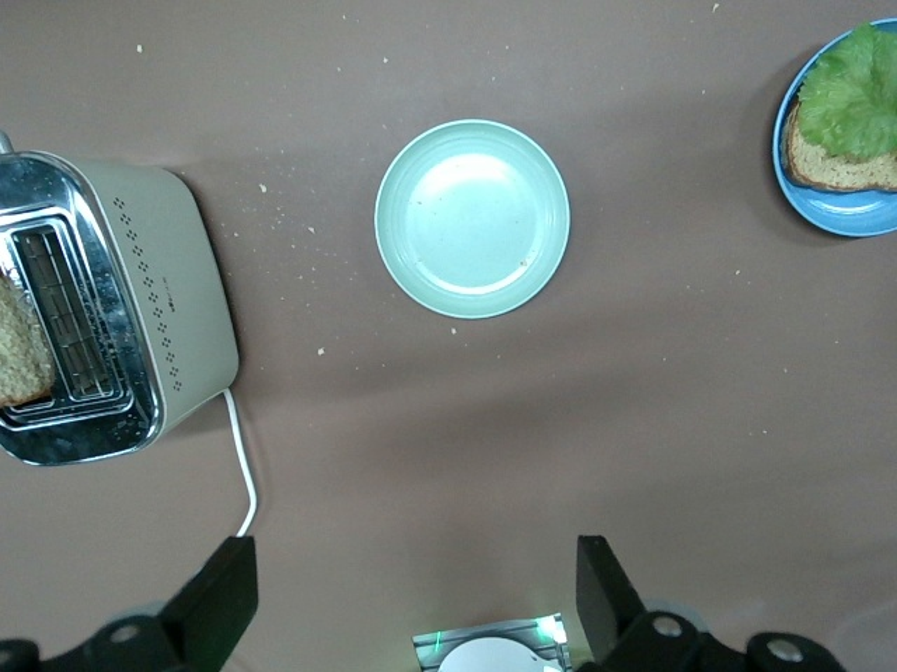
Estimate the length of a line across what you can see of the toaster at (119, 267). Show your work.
Real size ≈ 24.6 cm
Edge pixels: (119, 164), (119, 454)
Apparent size = 454 − 164 = 290 px
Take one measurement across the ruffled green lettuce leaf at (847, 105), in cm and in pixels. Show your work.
Real size ≈ 10.8 cm
Edge pixels: (847, 37), (847, 156)
Apparent size = 156 − 37 = 119 px
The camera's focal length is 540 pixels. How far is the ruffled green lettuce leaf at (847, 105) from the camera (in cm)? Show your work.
Depth = focal length × real size / apparent size = 540 × 10.8 / 119 = 49.0 cm
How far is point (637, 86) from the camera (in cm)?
54.0
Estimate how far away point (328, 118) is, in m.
0.553
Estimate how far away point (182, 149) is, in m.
0.563
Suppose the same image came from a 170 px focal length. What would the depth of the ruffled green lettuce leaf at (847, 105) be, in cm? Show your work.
Depth = focal length × real size / apparent size = 170 × 10.8 / 119 = 15.4 cm
